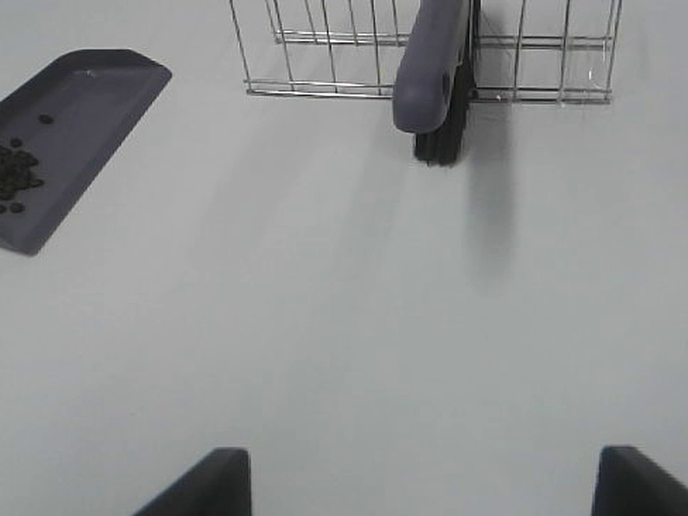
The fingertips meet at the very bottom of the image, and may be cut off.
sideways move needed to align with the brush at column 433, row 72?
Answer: Right 13 mm.
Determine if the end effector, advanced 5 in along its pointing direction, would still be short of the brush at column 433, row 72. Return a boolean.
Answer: True
